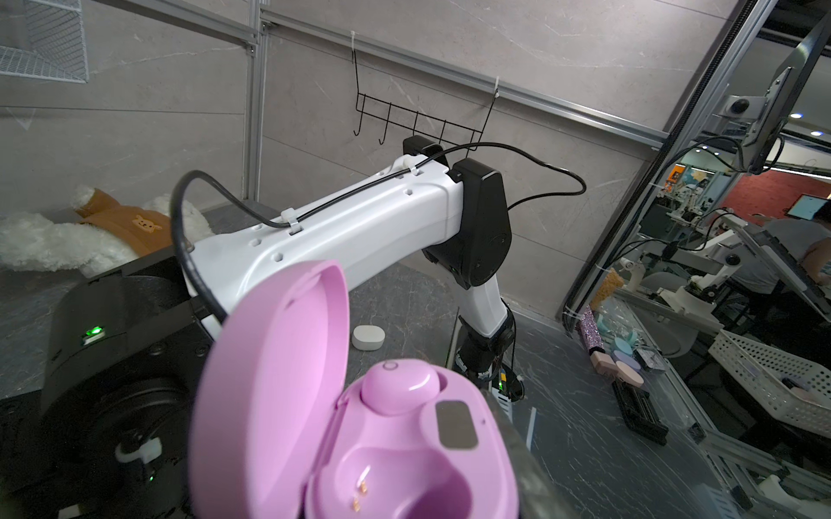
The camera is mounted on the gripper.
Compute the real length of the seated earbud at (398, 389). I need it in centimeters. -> Around 2.1 cm.
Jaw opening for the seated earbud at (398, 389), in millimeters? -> Around 14 mm.
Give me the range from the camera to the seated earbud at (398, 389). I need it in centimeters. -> Around 7.5 cm.
